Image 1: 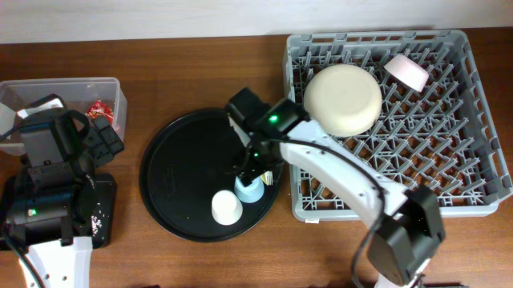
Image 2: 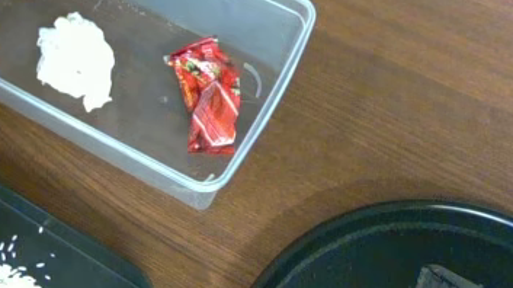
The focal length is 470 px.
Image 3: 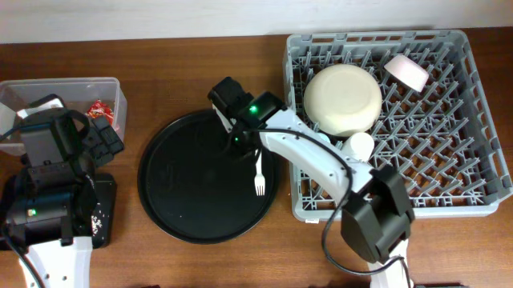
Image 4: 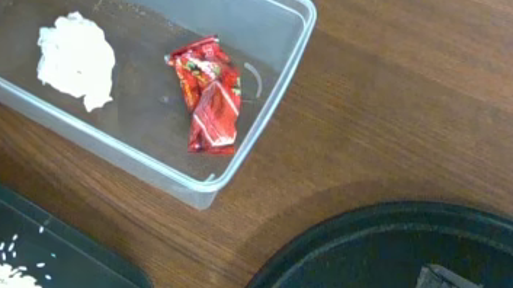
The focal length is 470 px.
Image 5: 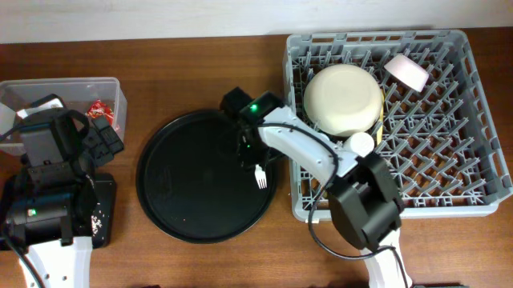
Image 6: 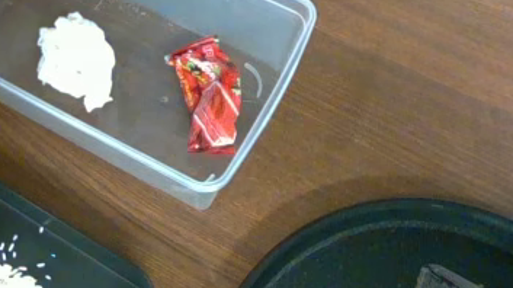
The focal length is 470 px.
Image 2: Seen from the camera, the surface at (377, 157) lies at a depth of 450 millimetres.
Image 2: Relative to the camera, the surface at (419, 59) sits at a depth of 500 millimetres.
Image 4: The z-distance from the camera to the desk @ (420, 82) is 489 millimetres.
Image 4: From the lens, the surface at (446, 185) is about 447 millimetres away.
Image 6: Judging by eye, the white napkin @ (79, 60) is 410 millimetres from the camera.
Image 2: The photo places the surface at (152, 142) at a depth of 420 millimetres.
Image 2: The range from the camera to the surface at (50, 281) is 361 millimetres.
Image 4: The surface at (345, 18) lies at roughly 510 millimetres from the camera.
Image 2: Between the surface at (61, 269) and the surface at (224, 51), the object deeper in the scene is the surface at (224, 51).
